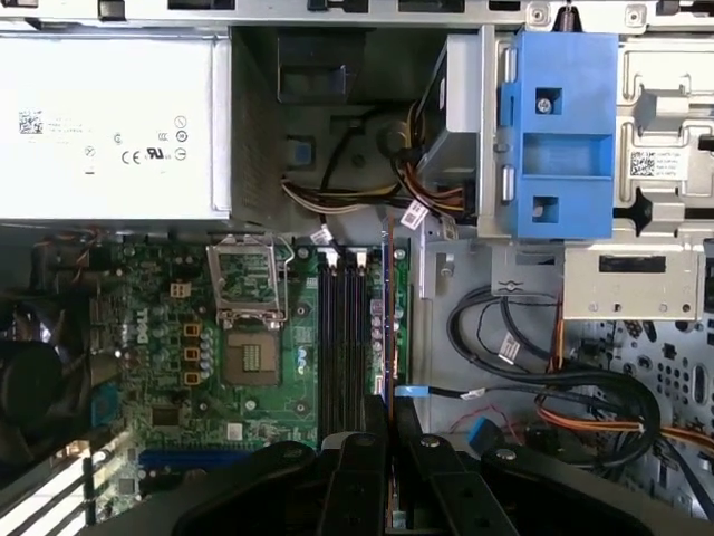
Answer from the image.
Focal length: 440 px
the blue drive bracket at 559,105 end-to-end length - 8.2 centimetres.
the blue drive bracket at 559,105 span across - 4.3 centimetres.
